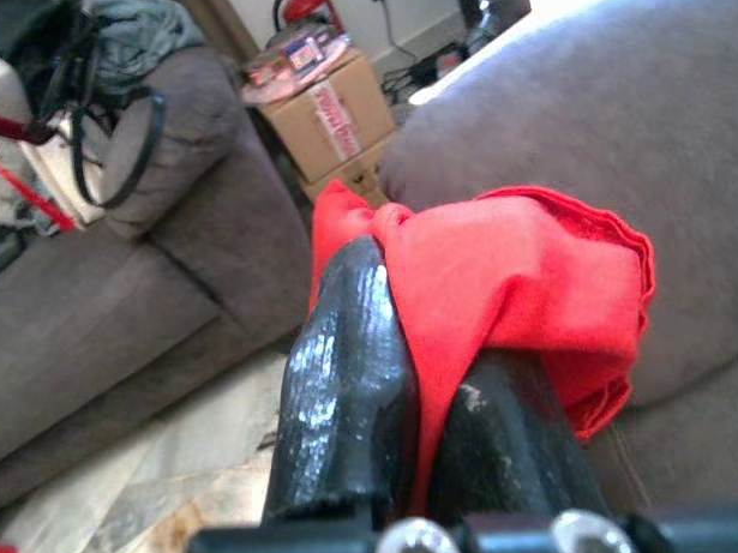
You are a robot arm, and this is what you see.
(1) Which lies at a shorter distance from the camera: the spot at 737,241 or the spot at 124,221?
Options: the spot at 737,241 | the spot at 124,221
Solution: the spot at 737,241
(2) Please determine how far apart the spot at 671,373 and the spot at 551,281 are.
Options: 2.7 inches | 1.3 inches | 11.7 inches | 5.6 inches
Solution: 11.7 inches
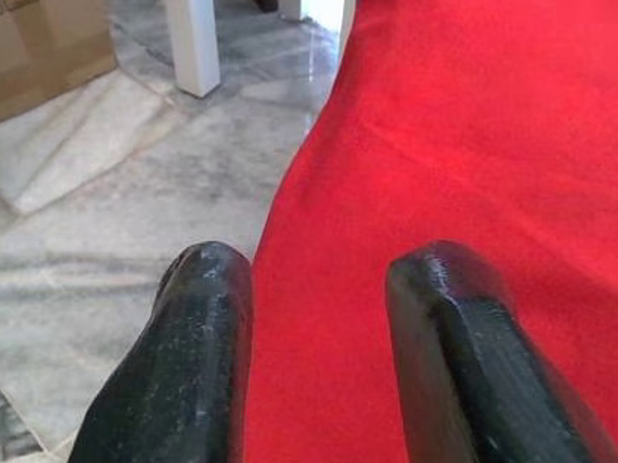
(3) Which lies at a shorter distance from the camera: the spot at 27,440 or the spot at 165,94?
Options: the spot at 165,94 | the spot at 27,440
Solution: the spot at 27,440
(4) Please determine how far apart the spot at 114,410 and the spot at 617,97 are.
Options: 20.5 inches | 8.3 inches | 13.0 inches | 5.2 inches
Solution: 8.3 inches
